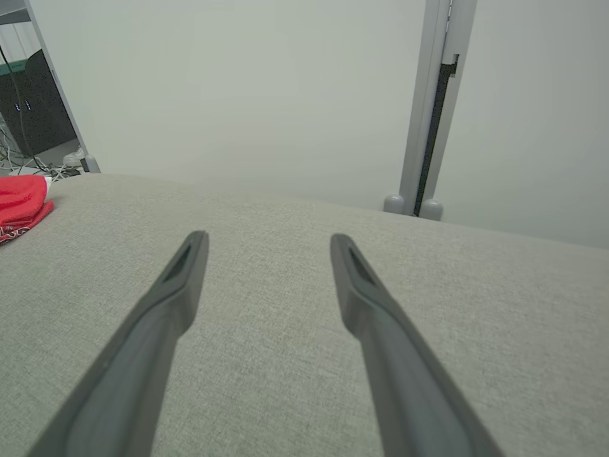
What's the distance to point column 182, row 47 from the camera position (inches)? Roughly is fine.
25 in
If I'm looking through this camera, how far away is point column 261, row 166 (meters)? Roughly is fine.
0.74 m
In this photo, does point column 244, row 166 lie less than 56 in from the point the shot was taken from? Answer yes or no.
Yes
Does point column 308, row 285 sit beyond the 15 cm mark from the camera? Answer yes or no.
Yes
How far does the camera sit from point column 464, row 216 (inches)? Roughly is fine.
25 in
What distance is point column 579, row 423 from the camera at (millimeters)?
178 mm
